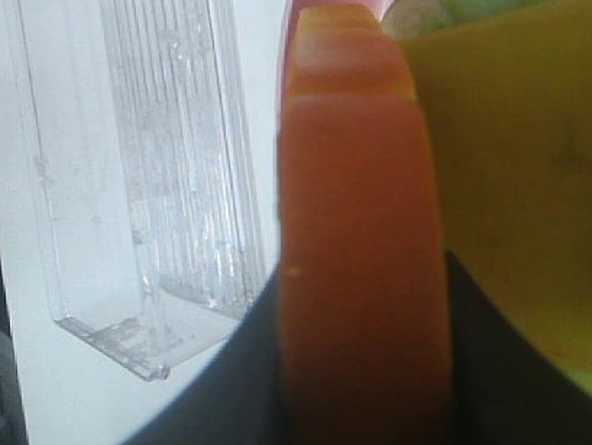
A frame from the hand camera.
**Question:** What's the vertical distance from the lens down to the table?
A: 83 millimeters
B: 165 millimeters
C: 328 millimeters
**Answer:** B

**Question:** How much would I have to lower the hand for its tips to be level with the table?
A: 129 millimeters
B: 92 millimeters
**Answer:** B

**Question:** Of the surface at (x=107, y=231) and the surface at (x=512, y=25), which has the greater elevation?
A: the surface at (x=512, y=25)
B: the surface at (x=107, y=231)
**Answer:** A

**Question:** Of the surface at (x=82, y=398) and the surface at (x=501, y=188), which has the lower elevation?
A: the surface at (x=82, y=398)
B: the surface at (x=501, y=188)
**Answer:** A

